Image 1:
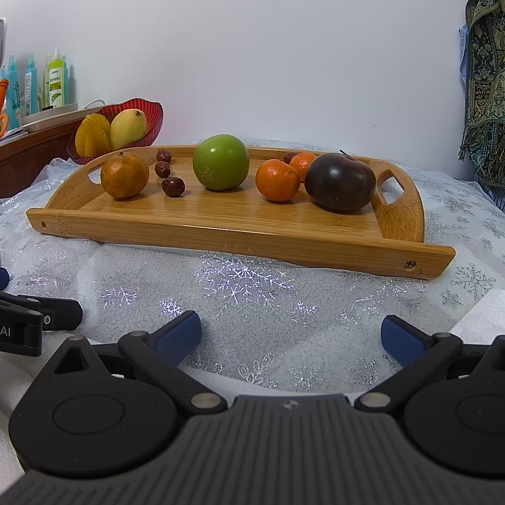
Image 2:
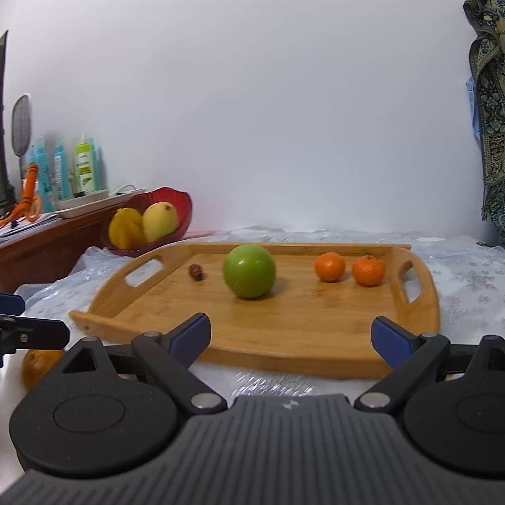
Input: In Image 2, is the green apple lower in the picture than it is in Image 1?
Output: Yes.
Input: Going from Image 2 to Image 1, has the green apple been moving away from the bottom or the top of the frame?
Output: The bottom.
